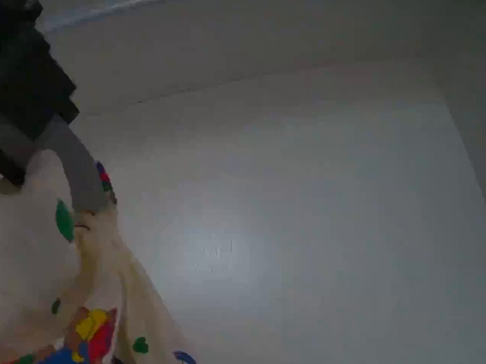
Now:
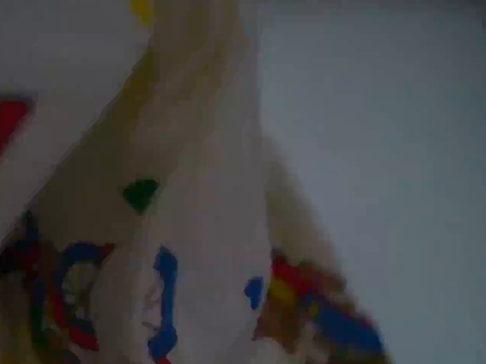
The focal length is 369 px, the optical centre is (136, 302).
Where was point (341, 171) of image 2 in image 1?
[293, 262]
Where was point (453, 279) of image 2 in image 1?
[397, 355]
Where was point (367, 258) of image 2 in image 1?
[315, 336]
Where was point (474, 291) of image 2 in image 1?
out of view
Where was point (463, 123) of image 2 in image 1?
[414, 213]
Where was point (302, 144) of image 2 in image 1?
[260, 240]
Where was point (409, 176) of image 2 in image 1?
[356, 265]
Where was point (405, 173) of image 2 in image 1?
[352, 263]
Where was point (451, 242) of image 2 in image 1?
[395, 322]
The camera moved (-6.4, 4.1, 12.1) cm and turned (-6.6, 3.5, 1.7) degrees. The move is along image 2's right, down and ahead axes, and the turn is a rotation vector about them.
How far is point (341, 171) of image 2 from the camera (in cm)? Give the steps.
In image 1: (293, 262)
Lens distortion: too large to triangulate
Depth by eye ≈ 49.7 cm
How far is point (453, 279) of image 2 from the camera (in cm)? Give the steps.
In image 1: (397, 355)
Lens distortion: too large to triangulate
Depth by eye ≈ 47.4 cm
